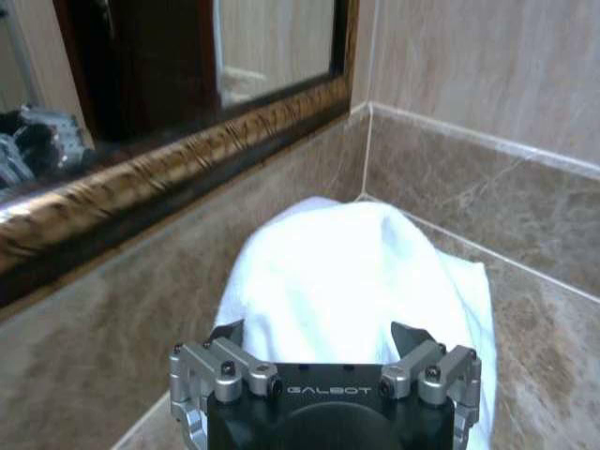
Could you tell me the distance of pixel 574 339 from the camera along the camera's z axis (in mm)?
343

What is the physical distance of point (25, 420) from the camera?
176mm

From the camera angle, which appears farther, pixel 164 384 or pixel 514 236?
pixel 514 236

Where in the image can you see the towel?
[352,281]

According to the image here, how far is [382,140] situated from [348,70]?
5.67 inches

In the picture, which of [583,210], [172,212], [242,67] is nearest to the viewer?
[172,212]

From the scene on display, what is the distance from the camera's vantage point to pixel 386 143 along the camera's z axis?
0.481 metres

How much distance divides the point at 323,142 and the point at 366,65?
148 millimetres

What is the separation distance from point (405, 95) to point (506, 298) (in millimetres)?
250

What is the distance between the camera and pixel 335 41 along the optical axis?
0.361 meters

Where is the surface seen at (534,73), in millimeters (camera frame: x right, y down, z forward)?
(277, -139, 363)

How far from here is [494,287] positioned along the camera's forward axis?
1.280 ft

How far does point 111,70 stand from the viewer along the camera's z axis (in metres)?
1.034

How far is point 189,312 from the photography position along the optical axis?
259 millimetres

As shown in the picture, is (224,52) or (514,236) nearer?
(514,236)

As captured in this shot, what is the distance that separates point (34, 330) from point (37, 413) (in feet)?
0.142

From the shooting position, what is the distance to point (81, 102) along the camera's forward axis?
41.22 inches

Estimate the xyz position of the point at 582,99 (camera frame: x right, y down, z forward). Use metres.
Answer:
(0.317, -0.109, 0.346)
